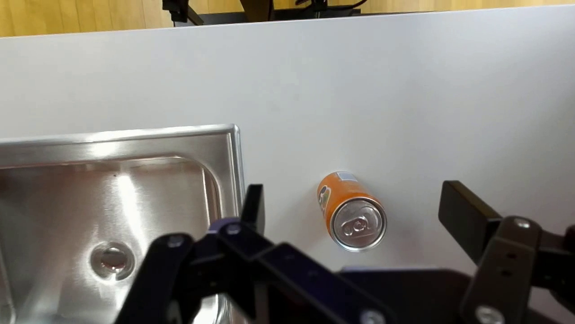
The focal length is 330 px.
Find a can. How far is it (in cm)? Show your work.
Pixel: (352, 209)
Opposite edges: (329, 233), (369, 193)
Apparent span = √((369 − 329)² + (233 − 193)²) = 57 px
Physical span ≈ 5.3 cm
Distance = focal length × physical span / apparent span = 330 × 5.3 / 57 = 30.7 cm
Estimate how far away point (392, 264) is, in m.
0.423
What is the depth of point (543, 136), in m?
0.395
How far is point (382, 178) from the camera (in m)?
0.401
